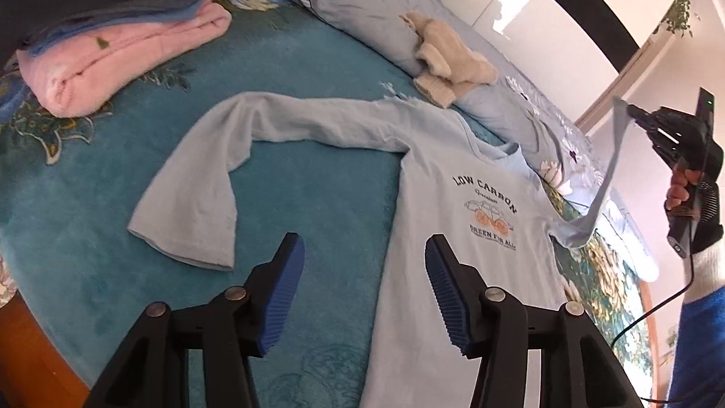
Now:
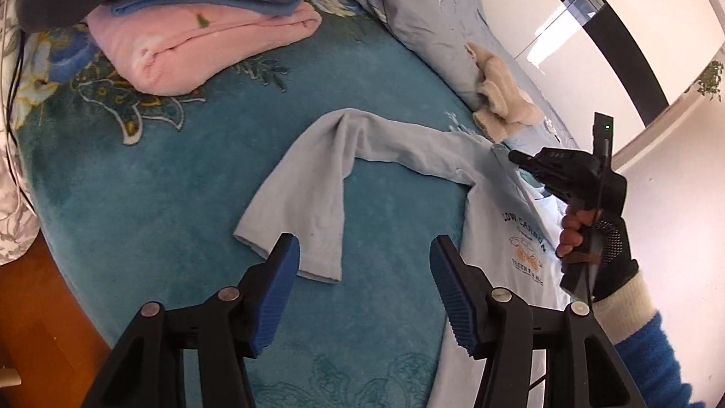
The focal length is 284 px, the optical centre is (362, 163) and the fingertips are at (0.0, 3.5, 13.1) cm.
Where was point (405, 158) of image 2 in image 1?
[318, 134]
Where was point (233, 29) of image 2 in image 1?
[135, 43]
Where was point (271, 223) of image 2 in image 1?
[162, 215]
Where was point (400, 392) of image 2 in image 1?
[321, 389]
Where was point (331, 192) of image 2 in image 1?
[214, 175]
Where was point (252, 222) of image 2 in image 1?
[144, 216]
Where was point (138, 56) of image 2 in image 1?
[49, 86]
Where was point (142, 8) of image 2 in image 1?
[53, 44]
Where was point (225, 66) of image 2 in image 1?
[131, 79]
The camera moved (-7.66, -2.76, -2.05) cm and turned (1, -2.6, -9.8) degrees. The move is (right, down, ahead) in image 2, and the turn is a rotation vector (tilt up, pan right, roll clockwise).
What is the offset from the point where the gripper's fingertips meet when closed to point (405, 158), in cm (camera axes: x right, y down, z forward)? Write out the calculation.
Same point in image 1: (318, 134)
Lens distortion: small
Corrected for the turn = (318, 134) rotated by (-1, 2.6, 9.8) degrees = (336, 133)
Parallax in x = 336 − 405 = -69 px
Pixels from centre = 336 − 362 = -26 px
Depth = (focal length × move right − pixels from centre × move ahead) ÷ parallax = (284 × (-7.66) − (-26) × (-2.05)) ÷ (-69) = (-2175.44 − 53.3) ÷ (-69) = -2228.74 ÷ (-69) = 32.3 cm
Right of the camera = (x − centre x) × depth ÷ focal length = (405 − 362) × 32.3 ÷ 284 = 4.9 cm
Down from the camera = (y − centre y) × depth ÷ focal length = (158 − 163) × 32.3 ÷ 284 = -0.6 cm
From the fingertips = (right, down, depth) − fingertips = (4.9, -0.6, 32.3) − (0.0, 3.5, 13.1) = (4.9, -4.1, 19.2) cm
Between the fingers? no
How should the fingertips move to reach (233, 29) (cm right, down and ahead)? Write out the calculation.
Same point in image 1: (135, 43)
Lens distortion: too large to triangulate
Estimated depth ≈ 23.8 cm
Right of the camera ≈ -12.8 cm
Down from the camera ≈ -13.3 cm
From the fingertips = (right, down, depth) − fingertips = (-12.8, -13.3, 23.8) − (0.0, 3.5, 13.1) = (-12.8, -16.8, 10.7) cm
Between the fingers? no
